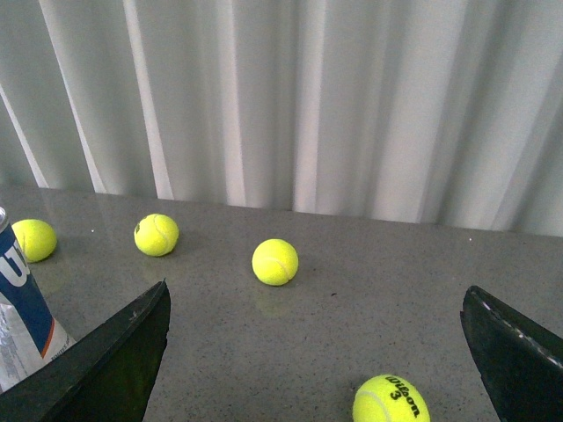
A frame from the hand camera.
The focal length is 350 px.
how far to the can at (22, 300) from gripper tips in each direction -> 0.211 m to the left, 0.124 m down, 0.125 m forward
